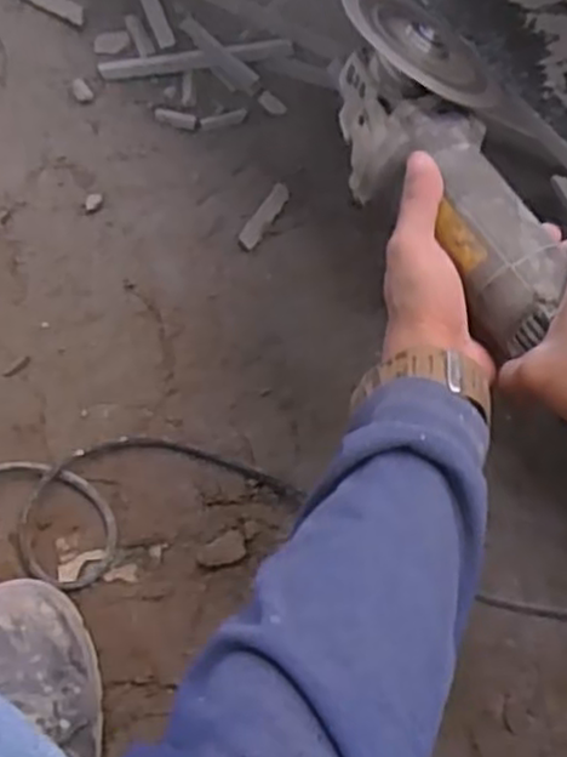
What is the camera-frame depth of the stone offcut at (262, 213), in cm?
75.7
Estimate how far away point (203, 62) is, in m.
0.805
